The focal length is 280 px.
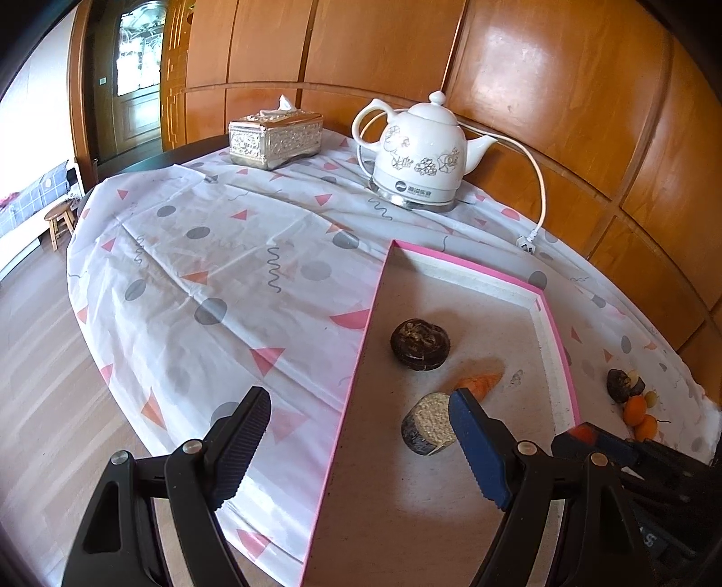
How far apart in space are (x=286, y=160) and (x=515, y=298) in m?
0.454

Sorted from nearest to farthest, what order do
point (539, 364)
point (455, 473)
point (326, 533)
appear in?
1. point (326, 533)
2. point (455, 473)
3. point (539, 364)

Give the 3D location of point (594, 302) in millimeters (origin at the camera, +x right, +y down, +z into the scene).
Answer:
(359, -18, 308)

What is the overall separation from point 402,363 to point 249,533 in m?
0.161

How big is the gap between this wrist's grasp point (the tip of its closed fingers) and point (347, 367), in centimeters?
6.8

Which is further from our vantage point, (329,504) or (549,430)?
(549,430)

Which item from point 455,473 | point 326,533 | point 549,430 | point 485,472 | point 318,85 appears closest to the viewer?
point 485,472

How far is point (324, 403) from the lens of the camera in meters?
0.175

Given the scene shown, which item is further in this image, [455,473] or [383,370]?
[383,370]

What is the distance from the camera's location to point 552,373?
20.9 centimetres

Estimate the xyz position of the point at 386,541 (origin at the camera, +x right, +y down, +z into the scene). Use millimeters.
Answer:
(16, 130, 118)

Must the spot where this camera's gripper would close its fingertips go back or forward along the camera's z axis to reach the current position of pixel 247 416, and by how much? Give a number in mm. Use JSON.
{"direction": "back", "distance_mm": 44}

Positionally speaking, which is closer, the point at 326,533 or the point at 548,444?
the point at 326,533

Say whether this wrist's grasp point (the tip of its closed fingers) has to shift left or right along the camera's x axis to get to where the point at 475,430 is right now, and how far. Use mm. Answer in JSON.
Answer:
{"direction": "right", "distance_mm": 41}

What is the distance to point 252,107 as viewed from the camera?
62.6cm

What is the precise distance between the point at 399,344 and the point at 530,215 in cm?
43.1

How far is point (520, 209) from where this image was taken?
434 millimetres

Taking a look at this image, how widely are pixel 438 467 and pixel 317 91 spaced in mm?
751

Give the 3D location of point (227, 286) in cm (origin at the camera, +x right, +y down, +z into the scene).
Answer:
(-11.8, -2.4, 23.0)

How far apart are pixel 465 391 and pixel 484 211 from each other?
449 mm

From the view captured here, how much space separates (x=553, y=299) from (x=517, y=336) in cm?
13.0

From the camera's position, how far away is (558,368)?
202 mm

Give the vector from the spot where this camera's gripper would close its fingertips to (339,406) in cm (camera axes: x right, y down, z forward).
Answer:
(-1.2, 2.6, 4.5)

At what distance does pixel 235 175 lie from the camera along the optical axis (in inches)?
15.83

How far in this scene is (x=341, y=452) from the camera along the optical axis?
153 mm

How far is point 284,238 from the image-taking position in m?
0.294

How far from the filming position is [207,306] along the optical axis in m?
0.210
